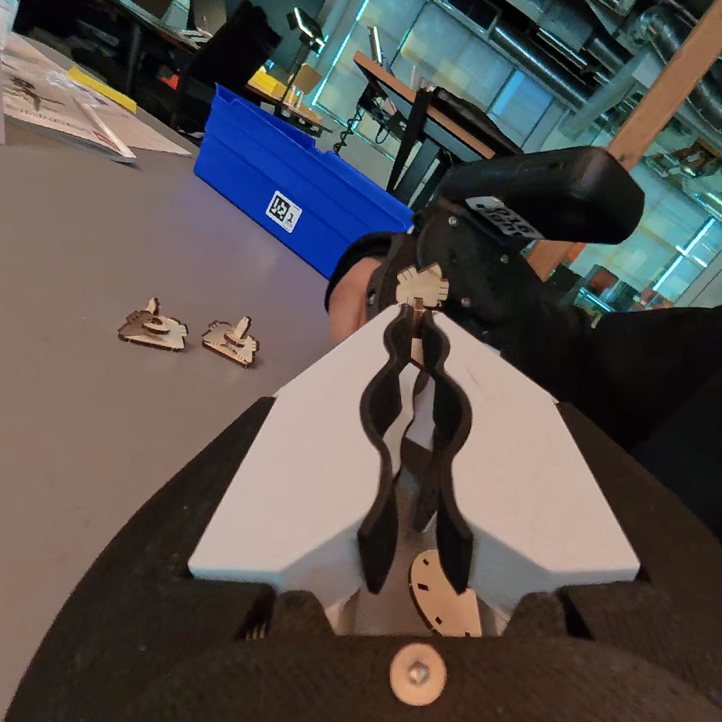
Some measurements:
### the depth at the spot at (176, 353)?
About 275 mm from the camera.

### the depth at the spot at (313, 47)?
About 3561 mm from the camera.

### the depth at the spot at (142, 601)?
About 66 mm from the camera.

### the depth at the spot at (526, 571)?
About 63 mm from the camera.

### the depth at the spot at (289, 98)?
About 4145 mm from the camera.

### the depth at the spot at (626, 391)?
About 340 mm from the camera.

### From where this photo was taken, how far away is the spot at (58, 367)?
I'd estimate 222 mm.

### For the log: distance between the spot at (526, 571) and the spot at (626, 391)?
Looks like 334 mm.

